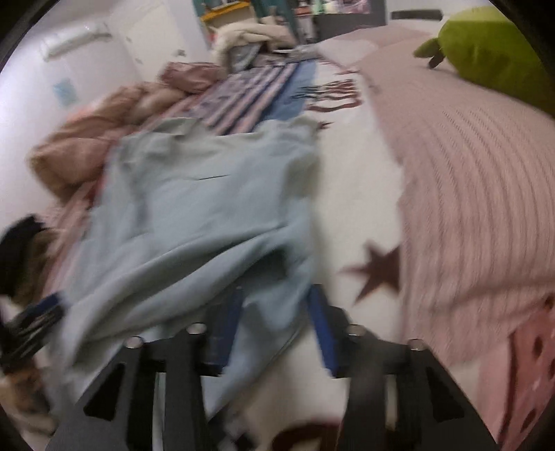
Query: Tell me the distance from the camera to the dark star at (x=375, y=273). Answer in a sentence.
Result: The distance from the camera to the dark star at (x=375, y=273) is 134 mm.
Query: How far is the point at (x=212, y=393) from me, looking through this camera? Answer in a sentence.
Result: The point at (x=212, y=393) has a depth from the camera of 101 mm.
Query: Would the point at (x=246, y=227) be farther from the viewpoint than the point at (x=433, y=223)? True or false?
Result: true
